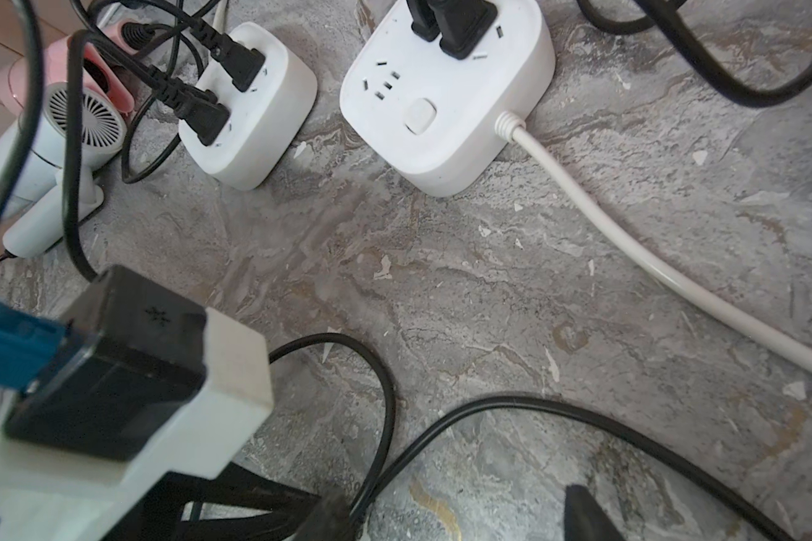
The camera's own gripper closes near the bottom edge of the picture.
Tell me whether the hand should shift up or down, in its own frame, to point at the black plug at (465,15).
up
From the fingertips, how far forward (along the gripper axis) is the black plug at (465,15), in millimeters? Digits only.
154
